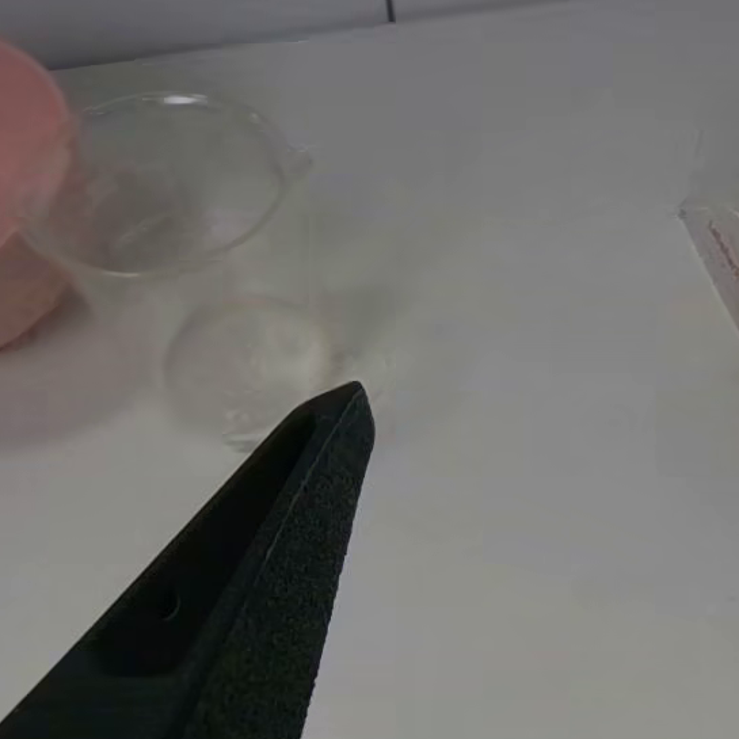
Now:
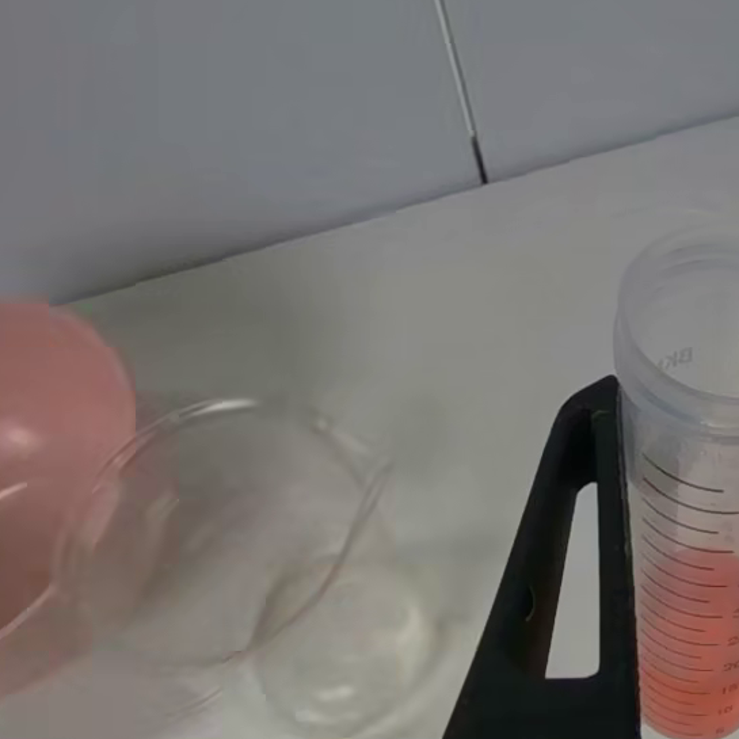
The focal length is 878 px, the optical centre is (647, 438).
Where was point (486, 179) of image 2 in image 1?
[393, 17]
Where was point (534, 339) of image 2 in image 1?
[436, 145]
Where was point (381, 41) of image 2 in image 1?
out of view
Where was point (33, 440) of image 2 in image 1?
out of view
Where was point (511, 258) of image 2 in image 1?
[419, 80]
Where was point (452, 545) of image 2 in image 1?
[353, 296]
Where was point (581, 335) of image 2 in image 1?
[477, 145]
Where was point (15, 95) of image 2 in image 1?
out of view
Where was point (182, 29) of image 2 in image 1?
out of view
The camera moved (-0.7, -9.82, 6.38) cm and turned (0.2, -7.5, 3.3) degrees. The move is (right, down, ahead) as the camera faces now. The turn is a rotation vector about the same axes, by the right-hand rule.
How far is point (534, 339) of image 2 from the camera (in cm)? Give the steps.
Same point in image 1: (436, 145)
Lens distortion: small
With the camera's turn undone = (436, 145) rotated by (-0.2, 7.5, -3.3) degrees = (539, 164)
Disparity in y = 164 - 339 = -175 px
Pixels from centre = 164 - 438 = -274 px
Depth = (focal length * move down - pixels from centre * move ahead) / disparity = (878 * (-9.82) - (-274) * 6.38) / (-175) = (-8621.96 - (-1748.12)) / (-175) = -6873.84 / (-175) = 39.3 cm
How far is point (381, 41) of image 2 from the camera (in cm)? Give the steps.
Same point in image 1: out of view, so can't triangulate
Depth: about 36.0 cm
